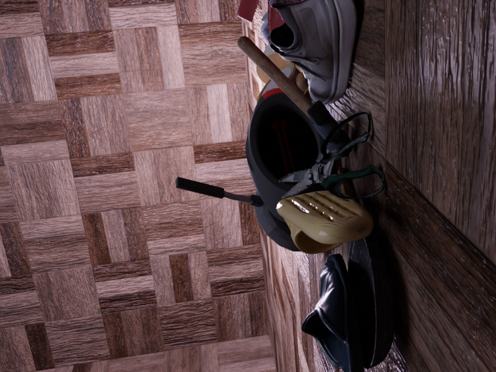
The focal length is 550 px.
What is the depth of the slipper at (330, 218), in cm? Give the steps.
Edges: (283, 219), (372, 219)
True size parallel to the image plane: about 13.2 cm
Size in pixels = 372 - 283 = 89 px
Depth = focal length * true size / size in pixels = 550 * 13.2 / 89 = 81.6 cm
